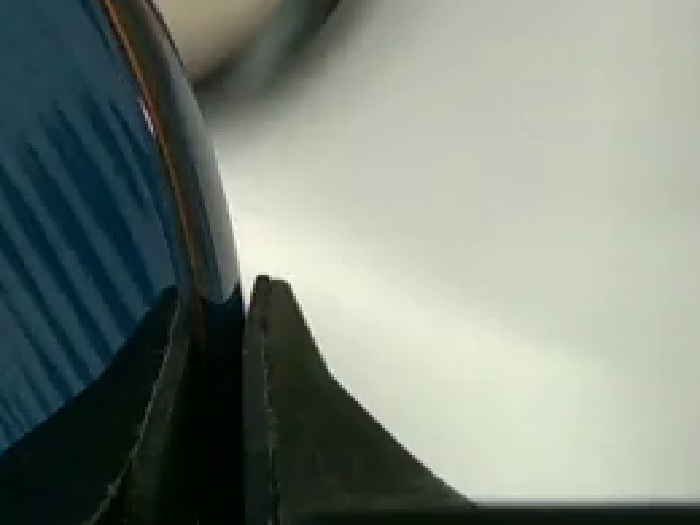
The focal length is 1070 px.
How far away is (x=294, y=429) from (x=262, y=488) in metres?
0.012

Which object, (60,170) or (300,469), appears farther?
(60,170)

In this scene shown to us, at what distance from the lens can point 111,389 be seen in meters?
0.102

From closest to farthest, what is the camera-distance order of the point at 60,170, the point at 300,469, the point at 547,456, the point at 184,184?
the point at 300,469 → the point at 184,184 → the point at 60,170 → the point at 547,456

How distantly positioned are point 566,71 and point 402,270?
9.2cm

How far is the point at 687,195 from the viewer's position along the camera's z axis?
0.349 meters

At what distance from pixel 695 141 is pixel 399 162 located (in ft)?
0.350

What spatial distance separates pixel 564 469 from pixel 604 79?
0.430 feet

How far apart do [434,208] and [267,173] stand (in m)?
0.077

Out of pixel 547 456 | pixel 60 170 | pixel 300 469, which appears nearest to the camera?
pixel 300 469

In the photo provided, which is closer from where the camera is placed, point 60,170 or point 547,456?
point 60,170

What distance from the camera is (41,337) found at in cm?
17.6

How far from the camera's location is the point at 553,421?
36.1 cm

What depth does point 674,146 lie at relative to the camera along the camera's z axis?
353 millimetres

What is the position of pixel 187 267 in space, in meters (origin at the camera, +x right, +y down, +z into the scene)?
(-0.020, 0.001, 0.130)

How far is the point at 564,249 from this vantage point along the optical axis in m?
0.366

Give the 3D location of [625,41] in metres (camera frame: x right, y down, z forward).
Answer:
(0.094, -0.076, 0.365)

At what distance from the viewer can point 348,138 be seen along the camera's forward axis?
0.415 m

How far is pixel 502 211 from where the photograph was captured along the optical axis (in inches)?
14.94

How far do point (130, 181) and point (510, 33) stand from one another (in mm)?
257

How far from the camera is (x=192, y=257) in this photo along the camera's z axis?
0.425 ft

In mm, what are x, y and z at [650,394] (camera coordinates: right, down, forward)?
(94, 41, 346)
